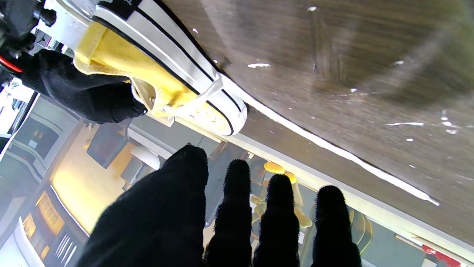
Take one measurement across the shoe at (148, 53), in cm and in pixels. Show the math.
True size ≈ 17.3 cm
Edges: (92, 18), (246, 113)
Size in the image = √((246 − 92)² + (113 − 18)²) = 181 px
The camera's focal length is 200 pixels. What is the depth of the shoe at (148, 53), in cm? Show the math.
Distance from the camera = focal length × true size / size in the image = 200 × 17.3 / 181 = 19.1 cm
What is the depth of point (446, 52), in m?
0.073
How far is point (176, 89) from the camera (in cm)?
19.1
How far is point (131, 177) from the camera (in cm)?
67.8
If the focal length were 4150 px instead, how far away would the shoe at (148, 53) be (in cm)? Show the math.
Distance from the camera = focal length × true size / size in the image = 4150 × 17.3 / 181 = 396.7 cm
